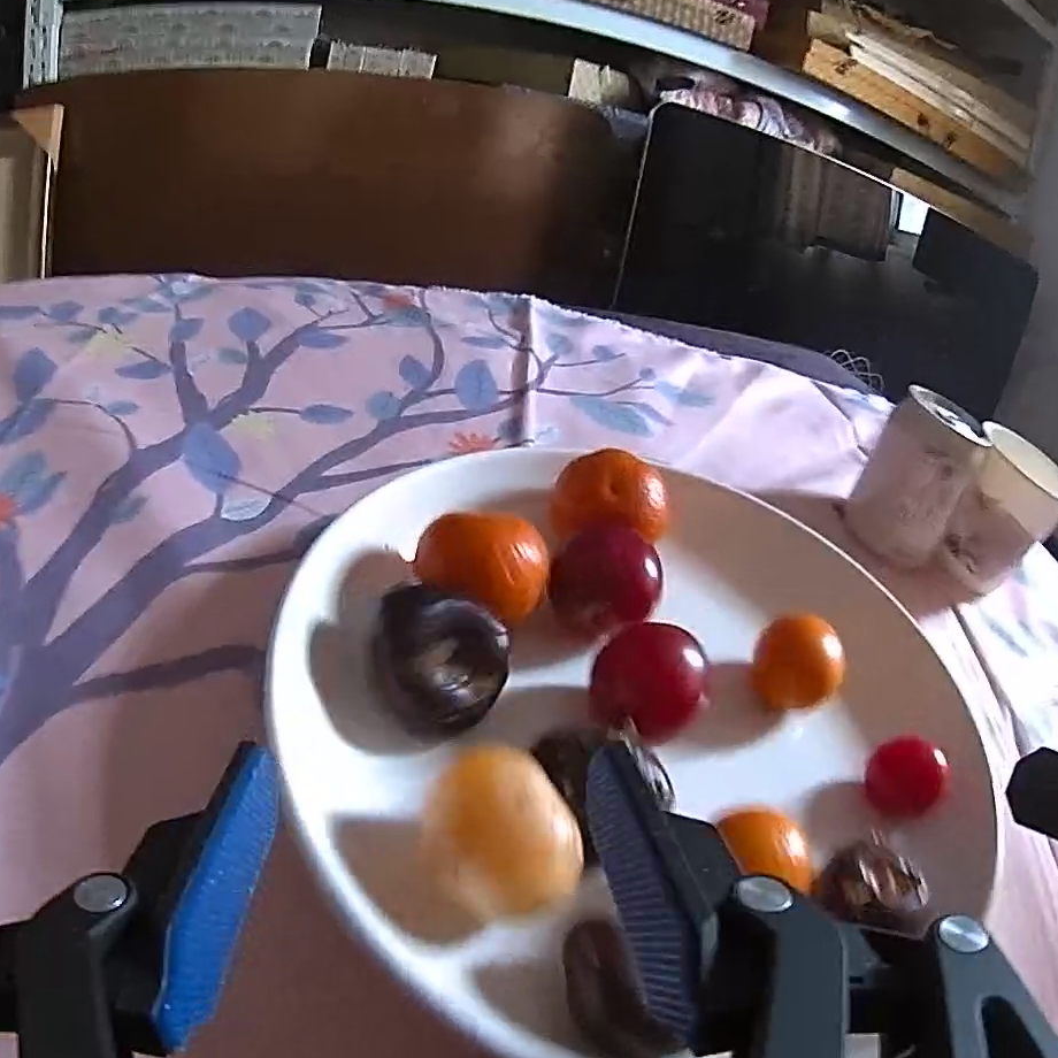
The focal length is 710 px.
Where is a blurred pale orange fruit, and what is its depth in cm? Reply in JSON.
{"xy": [499, 843], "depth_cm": 15.0}
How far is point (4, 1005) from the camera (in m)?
0.06
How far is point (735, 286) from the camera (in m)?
0.99
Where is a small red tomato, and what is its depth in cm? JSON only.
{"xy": [907, 774], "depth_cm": 19.1}
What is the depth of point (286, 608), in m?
0.20
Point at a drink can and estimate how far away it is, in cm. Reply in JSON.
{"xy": [913, 475], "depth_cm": 30.9}
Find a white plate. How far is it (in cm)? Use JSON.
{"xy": [692, 506], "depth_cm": 29.6}
